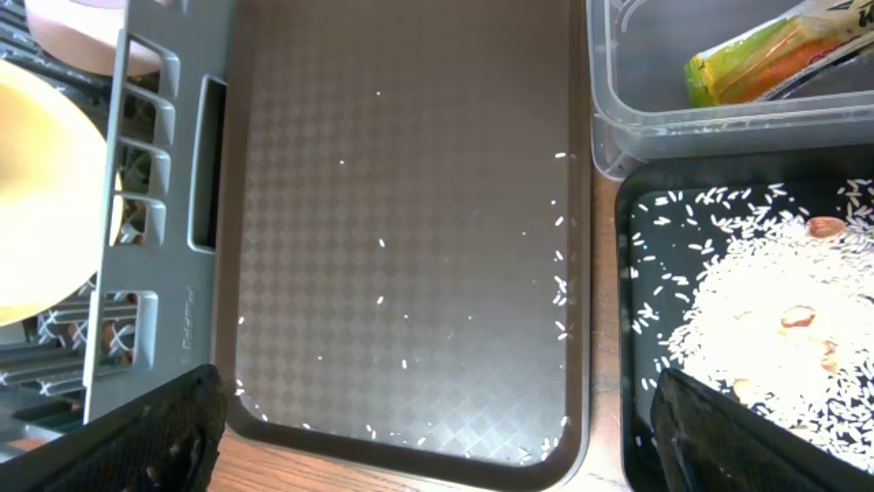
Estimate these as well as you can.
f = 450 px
remaining end effector advance to the yellow plate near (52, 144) = 25.9 cm
the yellow plate L/R of the fingertips = left
lateral correction for the black tray near (811, 171) = right
the black tray near (811, 171) distance from lens = 24.0 cm
